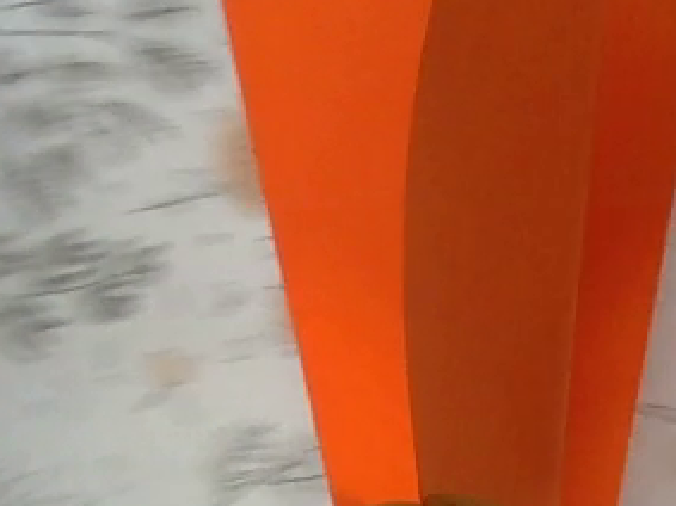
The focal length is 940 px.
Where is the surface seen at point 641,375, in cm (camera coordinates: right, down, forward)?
(5.8, 2.3, 17.6)

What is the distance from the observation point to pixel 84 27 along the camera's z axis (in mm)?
252

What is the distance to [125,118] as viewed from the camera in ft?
0.809

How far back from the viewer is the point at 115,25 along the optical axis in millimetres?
246

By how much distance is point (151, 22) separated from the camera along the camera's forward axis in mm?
239

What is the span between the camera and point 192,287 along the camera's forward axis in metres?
0.239

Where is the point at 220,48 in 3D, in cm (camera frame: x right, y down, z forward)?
(-2.8, -4.9, 22.8)

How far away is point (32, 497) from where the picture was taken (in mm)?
277

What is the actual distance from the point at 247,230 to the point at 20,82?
0.087 m

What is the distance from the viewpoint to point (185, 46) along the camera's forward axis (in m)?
0.234

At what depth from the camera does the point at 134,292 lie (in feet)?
0.819

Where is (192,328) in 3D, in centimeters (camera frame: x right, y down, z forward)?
(-3.6, 1.8, 24.0)

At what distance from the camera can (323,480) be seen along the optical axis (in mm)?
223
